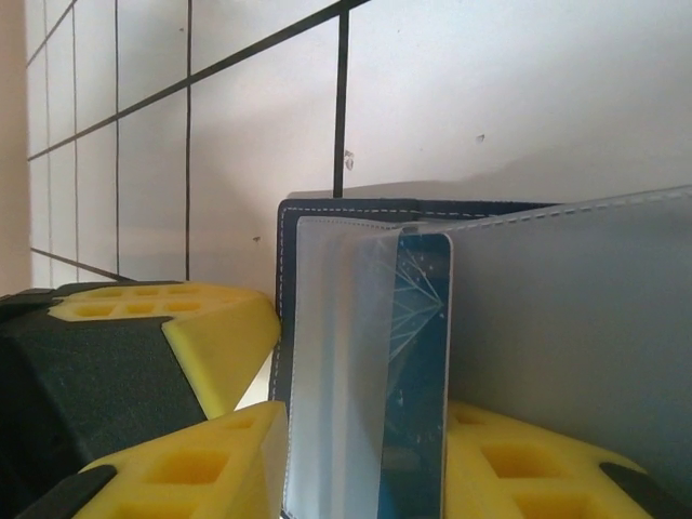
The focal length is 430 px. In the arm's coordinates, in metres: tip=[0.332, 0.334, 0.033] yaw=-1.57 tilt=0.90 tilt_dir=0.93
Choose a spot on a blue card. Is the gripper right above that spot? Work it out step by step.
Blue card: at (416, 356)
Going straight down, the gripper lands at: (361, 419)
Error right in the picture ≈ 0.017 m
Error up in the picture ≈ 0.017 m
Picture right, in the arm's axes = (cos(yaw), sin(yaw)) = (cos(-1.57), sin(-1.57)) = (0.001, -1.000)
Picture up, in the arm's axes = (-sin(yaw), cos(yaw)) = (1.000, 0.001)
Move = error right × picture right + error up × picture up = 0.017 × (0.001, -1.000) + 0.017 × (1.000, 0.001) = (0.017, -0.017) m
Goal = tip + move = (0.332, 0.334) + (0.017, -0.017) = (0.349, 0.317) m
Length of the move = √(0.017² + (-0.017)²) = 0.024 m
Lined up (within 0.02 m)? 0.024 ≥ 0.02, so no
